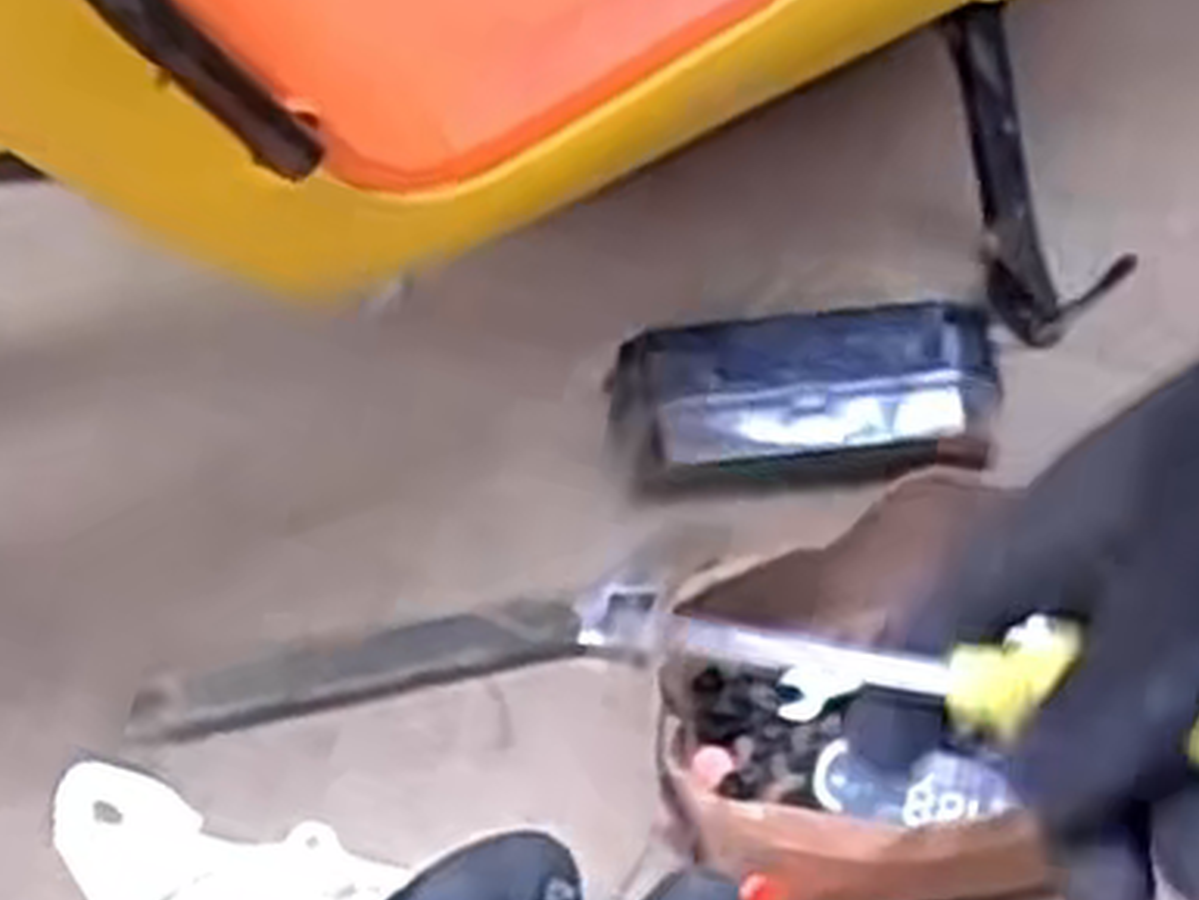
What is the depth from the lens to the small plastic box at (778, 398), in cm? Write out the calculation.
Opposite edges: (607, 415), (1000, 383)
True size across the line of sight ≈ 19.1 cm
Size in pixels = √((1000 − 607)² + (415 − 383)²) = 394 px
Focal length ≈ 1900 px
Depth = focal length × true size ÷ size in pixels = 1900 × 19.1 ÷ 394 = 92.1 cm
